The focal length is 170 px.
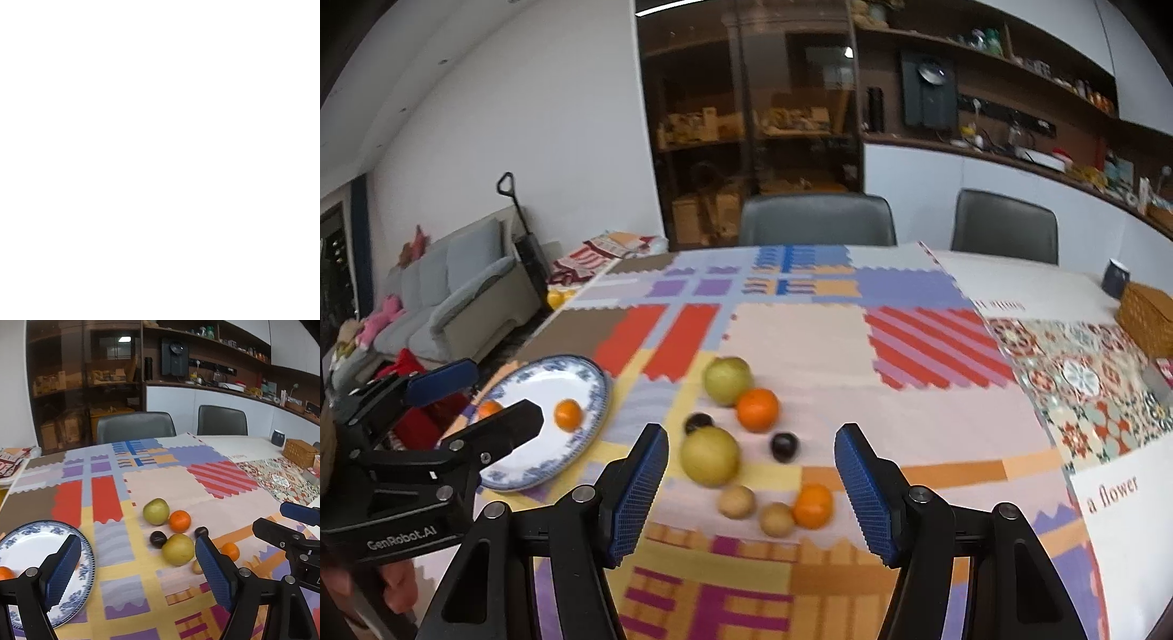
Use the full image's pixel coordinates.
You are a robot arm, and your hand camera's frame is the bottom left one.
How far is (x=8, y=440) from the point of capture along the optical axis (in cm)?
116.0

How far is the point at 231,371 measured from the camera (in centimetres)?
163.3

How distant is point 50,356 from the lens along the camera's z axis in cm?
87.5

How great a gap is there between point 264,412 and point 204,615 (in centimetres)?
203.7

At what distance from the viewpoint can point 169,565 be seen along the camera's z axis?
253mm

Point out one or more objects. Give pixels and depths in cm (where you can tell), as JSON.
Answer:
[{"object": "orange", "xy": [3, 572], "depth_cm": 15.3}, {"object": "patchwork cloth", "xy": [168, 480], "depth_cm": 46.8}, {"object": "dark jar", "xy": [277, 437], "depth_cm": 87.3}, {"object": "blue-and-white plate", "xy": [26, 548], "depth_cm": 23.1}, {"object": "wicker box", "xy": [299, 452]}]

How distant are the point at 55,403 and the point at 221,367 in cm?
171.3

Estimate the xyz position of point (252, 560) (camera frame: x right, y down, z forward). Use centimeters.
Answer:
(17.2, 14.0, 25.9)

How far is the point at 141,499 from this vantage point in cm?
38.9

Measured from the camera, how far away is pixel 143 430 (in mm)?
773

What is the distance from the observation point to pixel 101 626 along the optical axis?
15.6cm

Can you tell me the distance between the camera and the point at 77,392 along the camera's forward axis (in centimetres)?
108.2

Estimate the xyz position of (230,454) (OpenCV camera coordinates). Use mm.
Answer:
(286, -104, 661)

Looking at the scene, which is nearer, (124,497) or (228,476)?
(124,497)

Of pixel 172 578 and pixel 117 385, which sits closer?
pixel 172 578

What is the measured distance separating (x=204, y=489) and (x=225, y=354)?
1947 mm

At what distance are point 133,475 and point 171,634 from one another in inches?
15.56

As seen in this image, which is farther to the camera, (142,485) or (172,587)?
(142,485)
